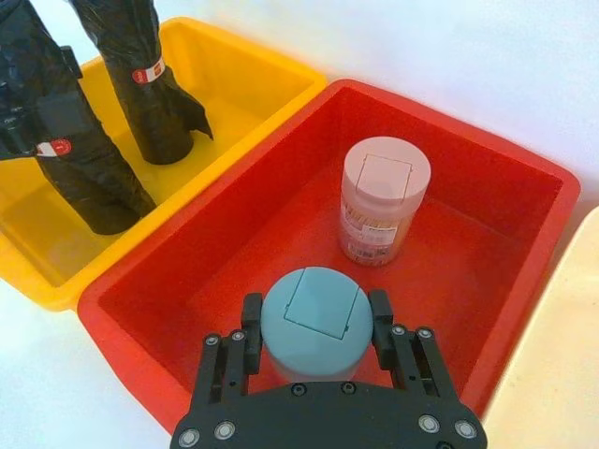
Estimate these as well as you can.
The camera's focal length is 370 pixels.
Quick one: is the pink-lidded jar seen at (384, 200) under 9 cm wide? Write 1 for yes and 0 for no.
1

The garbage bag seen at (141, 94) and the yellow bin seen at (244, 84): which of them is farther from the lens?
The yellow bin.

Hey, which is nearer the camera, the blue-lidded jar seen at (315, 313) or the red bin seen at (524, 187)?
The blue-lidded jar.

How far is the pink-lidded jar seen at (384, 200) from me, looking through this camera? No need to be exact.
20 cm.

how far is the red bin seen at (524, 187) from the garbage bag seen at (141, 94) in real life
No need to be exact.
27 cm.

